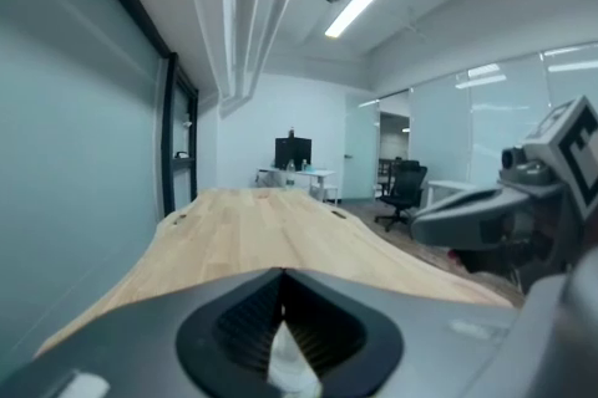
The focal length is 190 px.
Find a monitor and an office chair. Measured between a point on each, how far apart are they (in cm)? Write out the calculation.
Monitor: pixel (293, 154), depth: about 257.6 cm
Office chair: pixel (404, 192), depth: about 266.0 cm
Offset across the image: about 186.7 cm
Depth offset = 266.0 - 257.6 = 8.4 cm
Straight-line distance = sqrt(offset across the image^2 + depth offset^2) = sqrt(186.7^2 + 8.4^2) = 186.9 cm
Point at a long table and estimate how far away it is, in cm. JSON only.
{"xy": [264, 226], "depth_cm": 66.6}
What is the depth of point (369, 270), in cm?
39.5
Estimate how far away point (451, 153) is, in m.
2.194
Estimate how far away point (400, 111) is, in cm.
337.8
